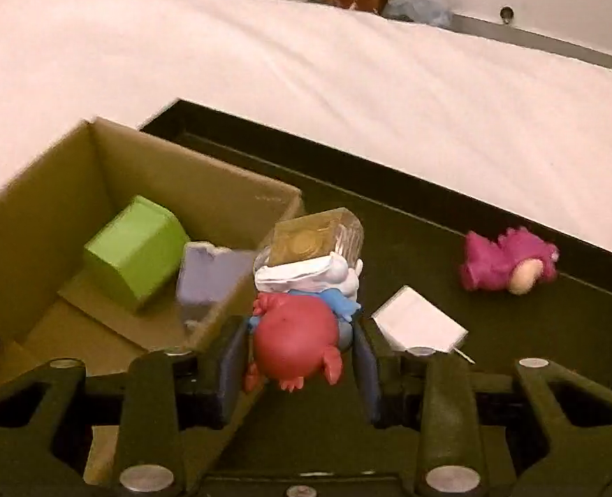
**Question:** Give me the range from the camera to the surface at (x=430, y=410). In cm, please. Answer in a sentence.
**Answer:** The image puts the surface at (x=430, y=410) at a depth of 7.4 centimeters.

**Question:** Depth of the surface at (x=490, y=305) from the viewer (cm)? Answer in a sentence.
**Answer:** The image puts the surface at (x=490, y=305) at a depth of 32.2 centimeters.

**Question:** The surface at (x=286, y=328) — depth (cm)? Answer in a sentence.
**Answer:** The depth of the surface at (x=286, y=328) is 12.5 centimeters.

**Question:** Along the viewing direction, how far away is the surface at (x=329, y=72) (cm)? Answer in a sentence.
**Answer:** From the viewpoint of this photo, the surface at (x=329, y=72) is 49.3 centimeters away.

